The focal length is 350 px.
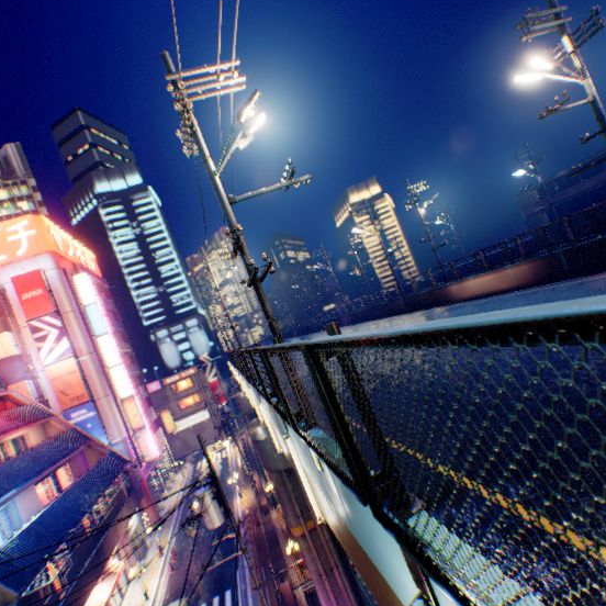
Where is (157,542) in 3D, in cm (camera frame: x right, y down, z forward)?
(-1266, 2088, 2919)

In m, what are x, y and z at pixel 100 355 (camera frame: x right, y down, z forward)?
(-20.50, 5.34, 34.55)

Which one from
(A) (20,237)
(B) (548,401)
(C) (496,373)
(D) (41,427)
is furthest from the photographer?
(A) (20,237)

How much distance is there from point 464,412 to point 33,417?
1241 inches

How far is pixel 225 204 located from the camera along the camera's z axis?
8.32 m

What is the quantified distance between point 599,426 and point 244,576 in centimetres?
2366

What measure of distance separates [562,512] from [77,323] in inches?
1545

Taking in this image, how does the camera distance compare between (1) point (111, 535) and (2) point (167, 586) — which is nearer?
(1) point (111, 535)

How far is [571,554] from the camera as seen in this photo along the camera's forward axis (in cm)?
302

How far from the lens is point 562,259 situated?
52.3 ft

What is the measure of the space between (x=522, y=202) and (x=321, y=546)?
47.9m

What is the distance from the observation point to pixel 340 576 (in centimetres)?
1462

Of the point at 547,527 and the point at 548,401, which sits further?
the point at 548,401

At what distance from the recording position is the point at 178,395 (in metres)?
58.2

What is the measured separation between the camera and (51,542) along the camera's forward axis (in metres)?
16.2

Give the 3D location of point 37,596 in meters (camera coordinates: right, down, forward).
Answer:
(-11.19, 12.40, 13.89)

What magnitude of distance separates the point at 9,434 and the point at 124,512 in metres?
9.49

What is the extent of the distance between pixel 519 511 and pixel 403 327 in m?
3.95

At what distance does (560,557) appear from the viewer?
3.03 m

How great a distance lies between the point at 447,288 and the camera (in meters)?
23.6

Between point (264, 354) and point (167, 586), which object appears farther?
point (167, 586)

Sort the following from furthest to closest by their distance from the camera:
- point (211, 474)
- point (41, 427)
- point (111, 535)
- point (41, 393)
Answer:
1. point (41, 393)
2. point (41, 427)
3. point (111, 535)
4. point (211, 474)

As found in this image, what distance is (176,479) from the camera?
44.7 meters
